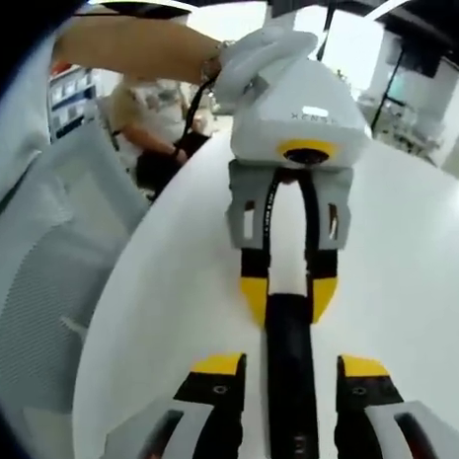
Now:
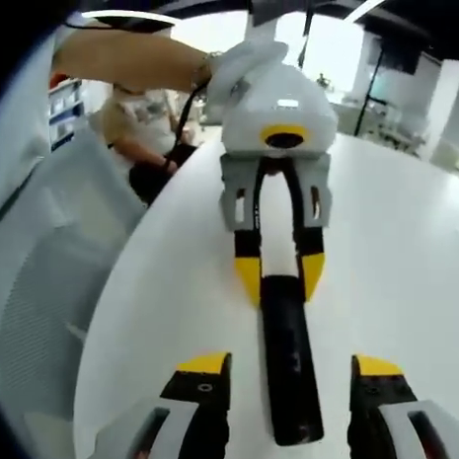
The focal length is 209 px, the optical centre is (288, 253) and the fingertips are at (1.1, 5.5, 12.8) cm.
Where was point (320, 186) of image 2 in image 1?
[339, 203]
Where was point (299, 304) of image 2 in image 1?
[305, 325]
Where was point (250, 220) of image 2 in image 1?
[259, 238]
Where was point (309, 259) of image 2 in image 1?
[320, 282]
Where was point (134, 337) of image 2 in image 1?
[135, 344]
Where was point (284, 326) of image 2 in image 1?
[288, 345]
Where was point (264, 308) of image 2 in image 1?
[268, 327]
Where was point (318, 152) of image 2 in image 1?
[341, 167]
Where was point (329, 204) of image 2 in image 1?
[347, 225]
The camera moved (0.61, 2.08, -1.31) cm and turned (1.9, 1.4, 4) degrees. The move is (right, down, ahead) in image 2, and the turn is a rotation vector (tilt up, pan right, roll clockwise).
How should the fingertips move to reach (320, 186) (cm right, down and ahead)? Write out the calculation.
In image 1: (339, 203)
Lens distortion: too large to triangulate
Depth ~ 16.8 cm
Right of the camera ~ 2.6 cm
Down from the camera ~ -5.6 cm
Offset = (right, down, depth) - fingertips = (2.6, -5.6, 16.8) - (1.1, 5.5, 12.8) = (1.5, -11.1, 4.0) cm
Between the fingers? no
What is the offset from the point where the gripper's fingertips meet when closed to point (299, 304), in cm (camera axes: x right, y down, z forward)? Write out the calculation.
In image 1: (305, 325)
Lens distortion: too large to triangulate
Depth ~ 18.7 cm
Right of the camera = (x - centre x) * depth / focal length = (299 - 288) * 18.7 / 209 = 1.0 cm
Down from the camera = (y - centre y) * depth / focal length = (304 - 253) * 18.7 / 209 = 4.6 cm
Offset = (right, down, depth) - fingertips = (1.0, 4.6, 18.7) - (1.1, 5.5, 12.8) = (-0.1, -0.9, 5.9) cm
Between the fingers? no
